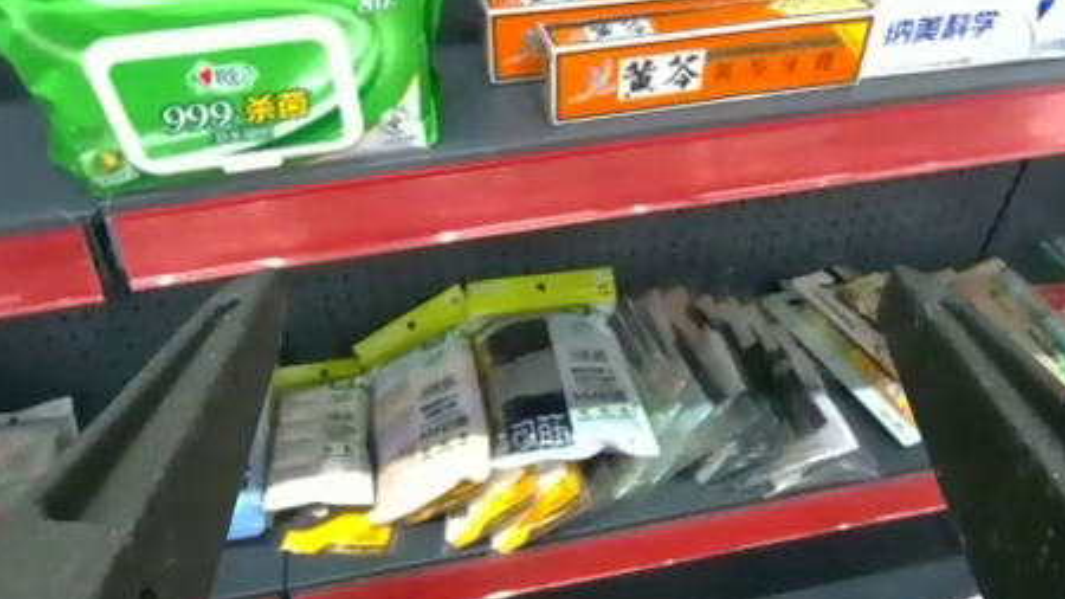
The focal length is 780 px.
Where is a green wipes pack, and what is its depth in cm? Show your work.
Position in the image: (228, 53)
Opposite edges: (26, 84), (434, 27)
Size in the image = sqrt((434 - 26)^2 + (84 - 27)^2) = 412 px
True size ≈ 17.7 cm
Depth = focal length * true size / size in the image = 780 * 17.7 / 412 = 33.5 cm
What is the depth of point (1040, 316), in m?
0.82
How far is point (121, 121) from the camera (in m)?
0.34
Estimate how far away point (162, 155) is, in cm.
35.7
